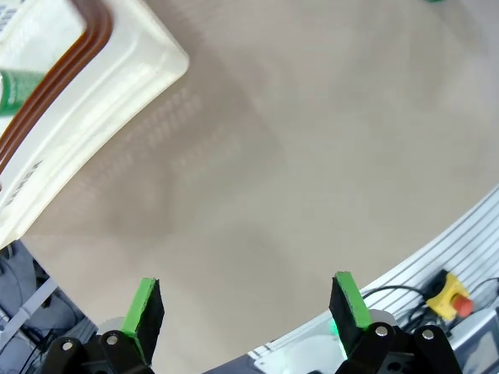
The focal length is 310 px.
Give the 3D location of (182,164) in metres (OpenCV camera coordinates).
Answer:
(-0.079, -0.026, 0.358)

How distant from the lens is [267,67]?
32.5cm

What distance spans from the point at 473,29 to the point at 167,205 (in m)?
0.48

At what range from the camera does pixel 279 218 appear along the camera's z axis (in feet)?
1.23

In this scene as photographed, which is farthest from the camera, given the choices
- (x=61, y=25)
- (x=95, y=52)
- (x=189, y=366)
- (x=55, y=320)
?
(x=55, y=320)

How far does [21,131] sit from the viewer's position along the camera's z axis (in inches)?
5.73

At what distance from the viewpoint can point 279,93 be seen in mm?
333

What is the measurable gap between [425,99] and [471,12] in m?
0.16

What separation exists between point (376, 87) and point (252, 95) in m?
0.15

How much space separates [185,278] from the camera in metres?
0.40

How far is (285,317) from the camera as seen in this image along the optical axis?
0.42 meters

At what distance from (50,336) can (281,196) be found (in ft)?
6.79

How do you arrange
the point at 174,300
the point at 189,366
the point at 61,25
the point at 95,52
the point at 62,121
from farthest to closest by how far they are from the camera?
1. the point at 189,366
2. the point at 174,300
3. the point at 61,25
4. the point at 62,121
5. the point at 95,52

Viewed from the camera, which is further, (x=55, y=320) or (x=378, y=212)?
(x=55, y=320)

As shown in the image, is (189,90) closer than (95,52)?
No

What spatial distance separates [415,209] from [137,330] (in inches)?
14.88

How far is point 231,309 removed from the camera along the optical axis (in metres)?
0.41

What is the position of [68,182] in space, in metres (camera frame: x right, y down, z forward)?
(-0.245, -0.008, 0.367)

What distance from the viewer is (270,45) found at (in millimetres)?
318

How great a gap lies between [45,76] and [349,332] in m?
0.19

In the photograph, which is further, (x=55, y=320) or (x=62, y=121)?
(x=55, y=320)

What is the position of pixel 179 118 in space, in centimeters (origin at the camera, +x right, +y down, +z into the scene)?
(-8.0, -7.9, 34.3)

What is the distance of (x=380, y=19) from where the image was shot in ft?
0.99
